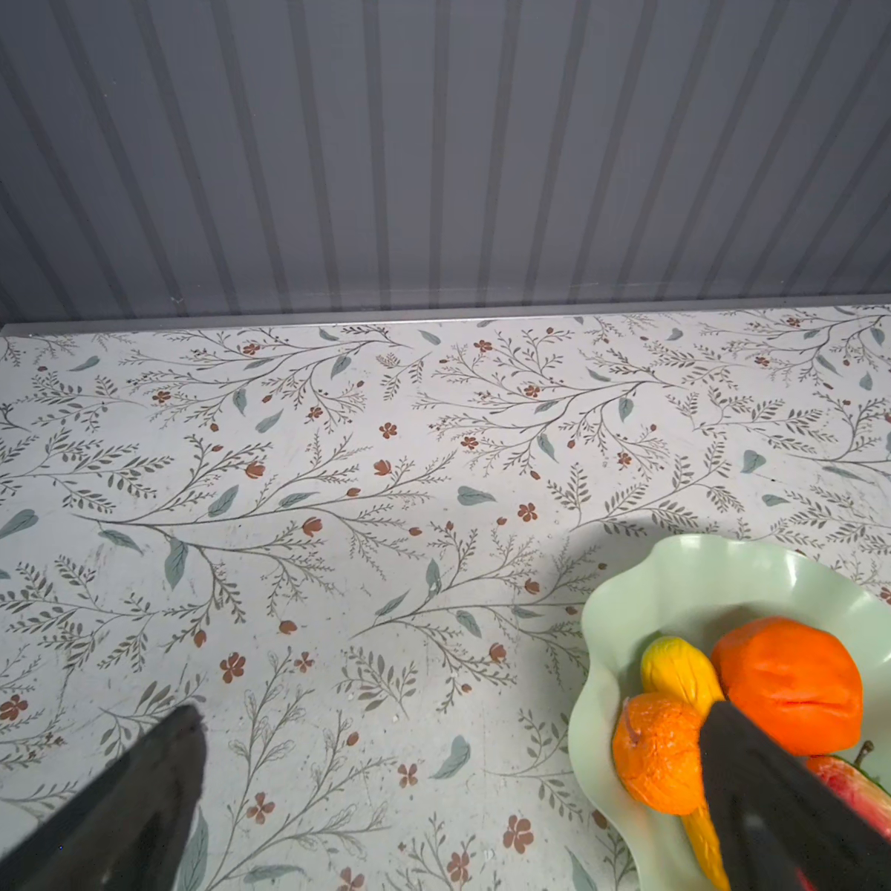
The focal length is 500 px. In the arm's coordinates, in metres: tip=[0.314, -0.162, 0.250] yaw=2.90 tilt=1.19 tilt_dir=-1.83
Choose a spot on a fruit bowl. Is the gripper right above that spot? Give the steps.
Fruit bowl: pixel (710, 583)
Spot straight below the gripper: (426, 855)
Gap right in the picture ≈ 0.186 m
Gap up in the picture ≈ 0.130 m
Picture right, in the arm's axes = (cos(yaw), sin(yaw)) = (cos(2.90), sin(2.90)) = (-0.971, 0.239)
Picture up, in the arm's axes = (-sin(yaw), cos(yaw)) = (-0.239, -0.971)
Move = gap right · picture right + gap up · picture up = 0.186 · (-0.971, 0.239) + 0.130 · (-0.239, -0.971) = (-0.212, -0.082) m
Target = tip + move = (0.314, -0.162) + (-0.212, -0.082) = (0.102, -0.244) m
Distance to move = √((-0.212)² + (-0.082)²) = 0.227 m
Lined up (within 0.02 m)? 0.227 ≥ 0.02, so no
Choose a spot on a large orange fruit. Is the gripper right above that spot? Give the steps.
Large orange fruit: pixel (788, 673)
Spot straight below the gripper: (426, 855)
Gap right in the picture ≈ 0.196 m
Gap up in the picture ≈ 0.067 m
Picture right, in the arm's axes = (cos(yaw), sin(yaw)) = (cos(2.90), sin(2.90)) = (-0.971, 0.239)
Picture up, in the arm's axes = (-sin(yaw), cos(yaw)) = (-0.239, -0.971)
Move = gap right · picture right + gap up · picture up = 0.196 · (-0.971, 0.239) + 0.067 · (-0.239, -0.971) = (-0.206, -0.018) m
Target = tip + move = (0.314, -0.162) + (-0.206, -0.018) = (0.108, -0.180) m
Distance to move = √((-0.206)² + (-0.018)²) = 0.207 m
Lined up (within 0.02 m)? 0.207 ≥ 0.02, so no
